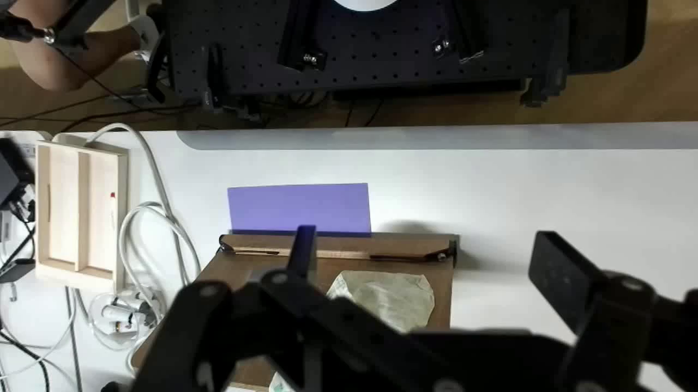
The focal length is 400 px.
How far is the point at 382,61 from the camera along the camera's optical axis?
576 millimetres

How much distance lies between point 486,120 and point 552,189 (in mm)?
720

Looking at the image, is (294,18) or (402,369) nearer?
(402,369)

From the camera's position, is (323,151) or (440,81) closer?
(440,81)

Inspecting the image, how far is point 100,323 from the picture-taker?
0.829m

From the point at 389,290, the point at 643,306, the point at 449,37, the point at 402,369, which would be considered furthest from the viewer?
the point at 449,37

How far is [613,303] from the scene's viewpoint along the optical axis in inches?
3.89

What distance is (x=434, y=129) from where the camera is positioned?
602 millimetres

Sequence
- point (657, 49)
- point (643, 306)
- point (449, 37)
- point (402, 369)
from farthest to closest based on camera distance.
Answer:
point (657, 49) > point (449, 37) > point (643, 306) > point (402, 369)

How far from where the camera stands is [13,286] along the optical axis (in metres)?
0.903

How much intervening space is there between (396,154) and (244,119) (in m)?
0.313

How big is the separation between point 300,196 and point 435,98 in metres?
0.756

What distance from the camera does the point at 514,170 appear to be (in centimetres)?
57.5

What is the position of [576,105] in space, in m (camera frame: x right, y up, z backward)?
(0.653, 0.268, -1.163)

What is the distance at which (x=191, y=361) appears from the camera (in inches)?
3.24

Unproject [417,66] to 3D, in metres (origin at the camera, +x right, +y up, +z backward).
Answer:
(0.093, 0.185, -0.561)

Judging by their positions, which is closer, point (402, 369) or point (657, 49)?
point (402, 369)

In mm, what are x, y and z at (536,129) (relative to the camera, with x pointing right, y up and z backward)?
(259, 96, -560)

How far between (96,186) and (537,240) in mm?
853

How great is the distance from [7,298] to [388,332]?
1165 millimetres

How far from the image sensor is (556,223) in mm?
573

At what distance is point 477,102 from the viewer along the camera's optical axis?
1234mm

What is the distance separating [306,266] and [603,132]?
1.811ft
